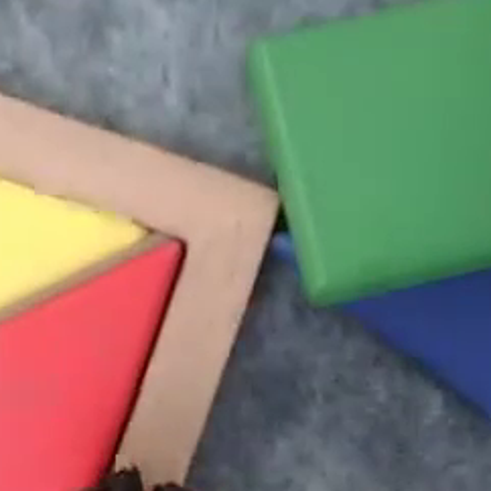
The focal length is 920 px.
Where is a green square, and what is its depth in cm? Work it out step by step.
Pixel: (421, 153)
Edge pixels: (385, 11), (454, 274)
Apparent span = √((454 − 385)² + (274 − 11)²) = 272 px
Real span ≈ 3.5 cm
Depth = focal length × real span / apparent span = 920 × 3.5 / 272 = 11.8 cm
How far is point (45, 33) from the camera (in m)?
0.125
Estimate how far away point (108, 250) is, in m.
0.120
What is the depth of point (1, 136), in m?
0.118
